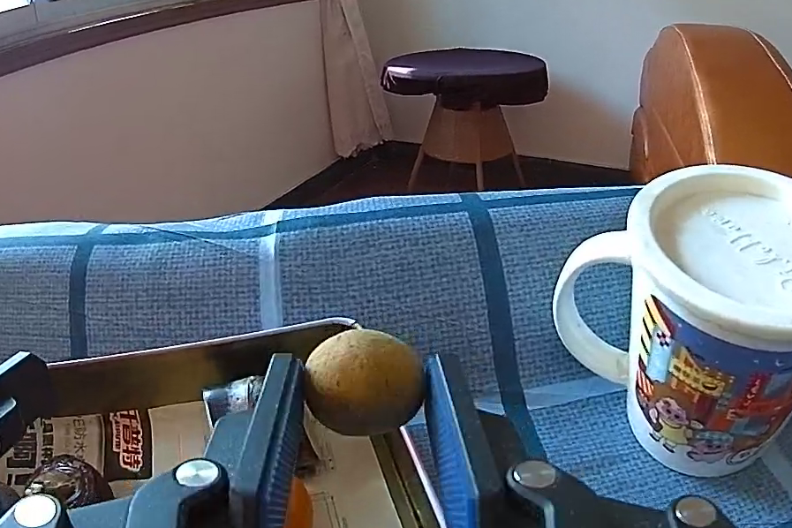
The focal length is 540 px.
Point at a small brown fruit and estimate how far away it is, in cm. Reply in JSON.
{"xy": [365, 393], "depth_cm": 11.1}
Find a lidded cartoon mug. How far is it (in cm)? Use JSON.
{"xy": [734, 320], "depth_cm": 12.5}
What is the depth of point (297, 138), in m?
2.175
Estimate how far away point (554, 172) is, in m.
2.210
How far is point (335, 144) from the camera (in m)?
2.408
